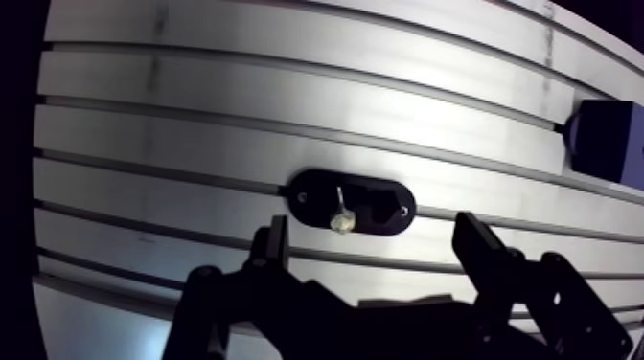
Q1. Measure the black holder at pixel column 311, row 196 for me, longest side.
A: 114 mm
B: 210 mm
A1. A: 114 mm

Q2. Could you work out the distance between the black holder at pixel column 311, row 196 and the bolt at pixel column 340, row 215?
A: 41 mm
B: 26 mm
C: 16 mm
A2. A: 41 mm

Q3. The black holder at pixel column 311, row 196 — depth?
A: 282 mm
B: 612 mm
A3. A: 282 mm

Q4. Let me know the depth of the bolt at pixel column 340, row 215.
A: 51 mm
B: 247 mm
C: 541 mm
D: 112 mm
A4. B: 247 mm

